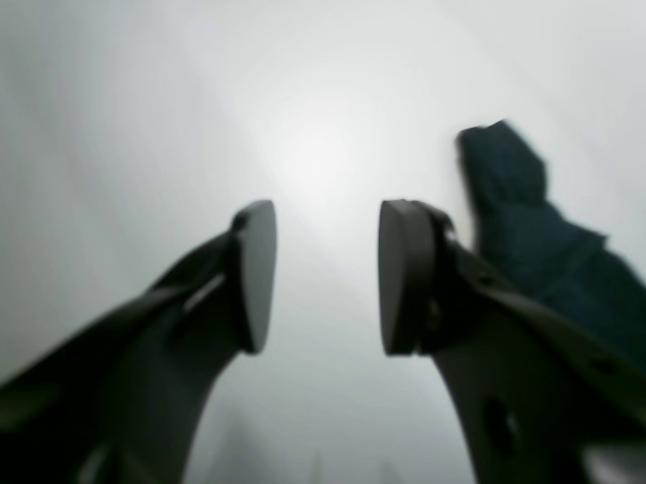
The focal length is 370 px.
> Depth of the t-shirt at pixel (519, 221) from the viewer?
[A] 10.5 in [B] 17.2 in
A
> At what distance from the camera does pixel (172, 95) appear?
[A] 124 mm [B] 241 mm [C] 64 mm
B
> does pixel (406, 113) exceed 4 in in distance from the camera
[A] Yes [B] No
A
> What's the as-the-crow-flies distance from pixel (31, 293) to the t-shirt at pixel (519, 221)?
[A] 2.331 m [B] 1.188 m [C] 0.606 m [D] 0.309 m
D
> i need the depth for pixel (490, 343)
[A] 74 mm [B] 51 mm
A
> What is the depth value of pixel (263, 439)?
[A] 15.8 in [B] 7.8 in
B
